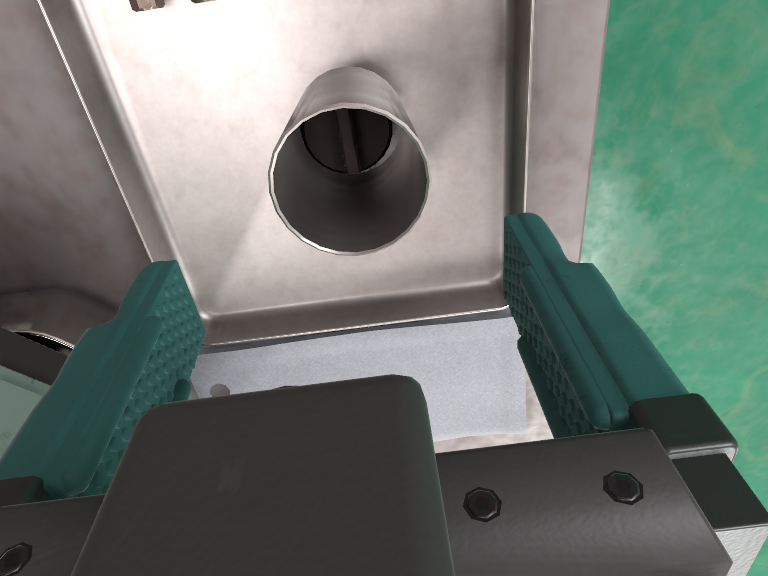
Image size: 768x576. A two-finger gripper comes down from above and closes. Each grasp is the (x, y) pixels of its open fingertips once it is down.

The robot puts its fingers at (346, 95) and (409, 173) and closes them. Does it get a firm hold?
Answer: No

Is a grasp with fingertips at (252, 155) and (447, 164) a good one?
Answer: Yes

